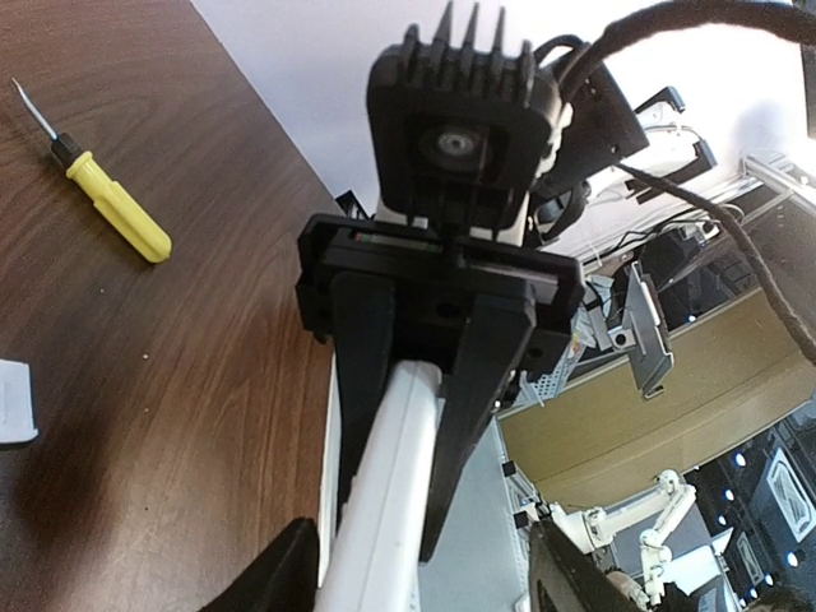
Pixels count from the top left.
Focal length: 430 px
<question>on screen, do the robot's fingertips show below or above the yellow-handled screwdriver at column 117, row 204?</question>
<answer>The robot's fingertips appear below the yellow-handled screwdriver at column 117, row 204 in the 2D image.</answer>
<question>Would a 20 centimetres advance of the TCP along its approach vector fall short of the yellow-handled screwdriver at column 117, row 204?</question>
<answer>no</answer>
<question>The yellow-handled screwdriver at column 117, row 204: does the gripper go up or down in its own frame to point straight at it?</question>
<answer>It's up.</answer>
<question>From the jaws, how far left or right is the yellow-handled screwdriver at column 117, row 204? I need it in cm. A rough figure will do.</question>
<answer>About 17 centimetres left, I think.</answer>
